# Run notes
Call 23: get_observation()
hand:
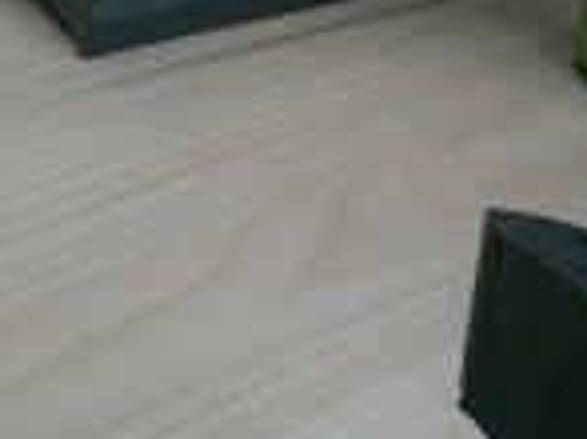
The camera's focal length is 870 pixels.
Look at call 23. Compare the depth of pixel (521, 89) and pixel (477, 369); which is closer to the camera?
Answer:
pixel (477, 369)
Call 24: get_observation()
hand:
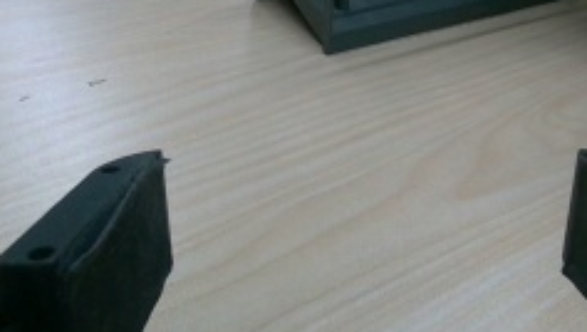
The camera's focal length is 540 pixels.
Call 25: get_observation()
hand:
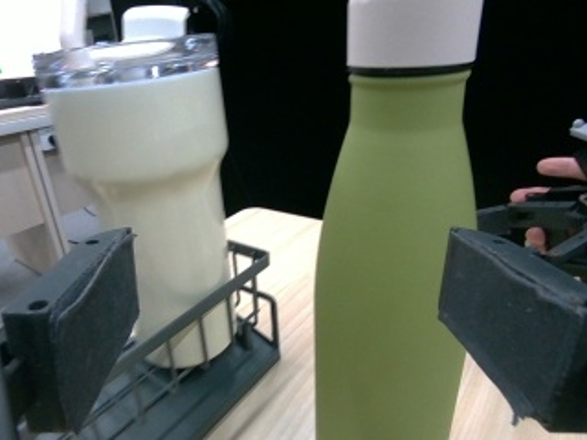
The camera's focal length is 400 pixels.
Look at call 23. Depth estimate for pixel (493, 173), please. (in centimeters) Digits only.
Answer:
27
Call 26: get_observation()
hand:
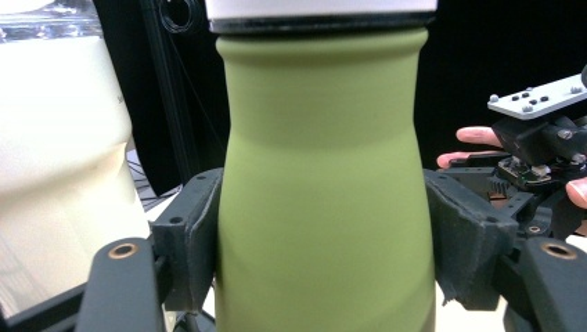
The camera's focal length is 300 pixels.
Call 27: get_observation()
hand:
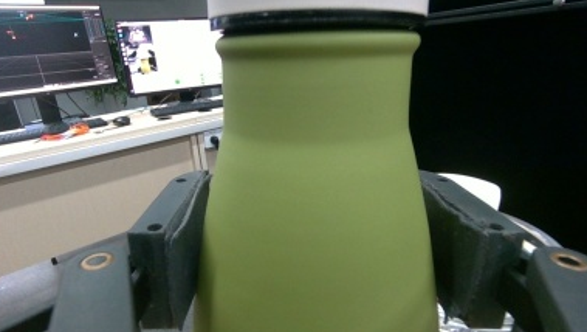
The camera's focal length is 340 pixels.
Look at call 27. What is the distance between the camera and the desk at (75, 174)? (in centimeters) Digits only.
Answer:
121
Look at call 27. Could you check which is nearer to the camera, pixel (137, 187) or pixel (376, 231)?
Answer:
pixel (376, 231)
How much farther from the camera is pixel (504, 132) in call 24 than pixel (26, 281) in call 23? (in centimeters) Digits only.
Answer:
4
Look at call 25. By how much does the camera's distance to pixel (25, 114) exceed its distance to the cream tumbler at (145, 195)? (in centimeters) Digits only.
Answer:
112
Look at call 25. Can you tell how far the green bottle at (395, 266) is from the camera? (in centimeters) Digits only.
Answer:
15
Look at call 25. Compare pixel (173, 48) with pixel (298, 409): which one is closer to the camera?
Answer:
pixel (173, 48)
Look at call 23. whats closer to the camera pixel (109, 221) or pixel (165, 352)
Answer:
pixel (165, 352)
